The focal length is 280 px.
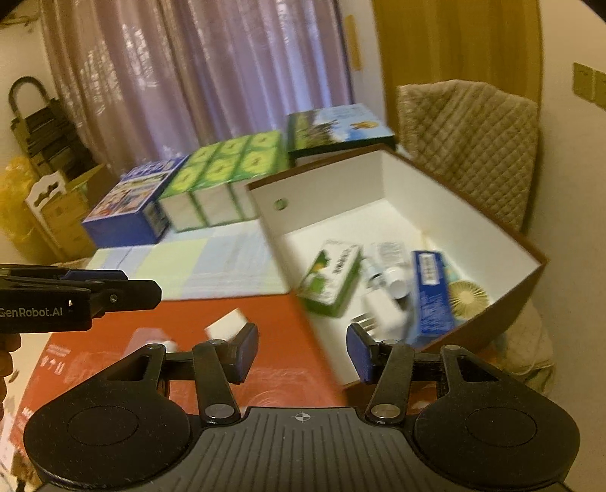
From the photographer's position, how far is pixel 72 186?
110.0 centimetres

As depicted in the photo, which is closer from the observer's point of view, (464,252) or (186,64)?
(464,252)

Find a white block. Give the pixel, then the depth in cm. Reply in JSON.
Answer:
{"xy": [227, 322], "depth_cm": 35.5}

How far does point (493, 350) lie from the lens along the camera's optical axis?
27.4 centimetres

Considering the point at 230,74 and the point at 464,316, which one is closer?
the point at 464,316

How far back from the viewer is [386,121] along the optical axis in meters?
0.64

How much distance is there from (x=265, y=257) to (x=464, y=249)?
30.8cm

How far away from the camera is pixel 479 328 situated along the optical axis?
213mm

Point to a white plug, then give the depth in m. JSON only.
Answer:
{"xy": [383, 314], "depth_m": 0.292}

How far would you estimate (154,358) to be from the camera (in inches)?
2.99

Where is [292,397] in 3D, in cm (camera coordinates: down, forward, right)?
(15.0, 29.0, -1.1)

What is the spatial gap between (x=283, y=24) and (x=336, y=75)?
38.8 cm

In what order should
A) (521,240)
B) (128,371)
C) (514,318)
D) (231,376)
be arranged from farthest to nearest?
(514,318), (521,240), (231,376), (128,371)

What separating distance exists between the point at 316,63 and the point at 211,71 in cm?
54.3

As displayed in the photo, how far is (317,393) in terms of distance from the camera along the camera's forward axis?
0.29 meters

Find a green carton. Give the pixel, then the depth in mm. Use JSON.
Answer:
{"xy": [330, 276], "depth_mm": 368}

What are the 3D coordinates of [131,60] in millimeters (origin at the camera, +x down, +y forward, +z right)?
(-1148, 1085, -971)

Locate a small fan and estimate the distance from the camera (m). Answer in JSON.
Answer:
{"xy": [466, 299], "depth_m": 0.292}

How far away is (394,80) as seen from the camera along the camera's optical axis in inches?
21.79

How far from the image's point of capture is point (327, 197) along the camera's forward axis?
0.48 metres

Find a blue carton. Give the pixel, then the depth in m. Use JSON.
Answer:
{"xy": [432, 295], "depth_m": 0.273}

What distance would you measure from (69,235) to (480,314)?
1586mm
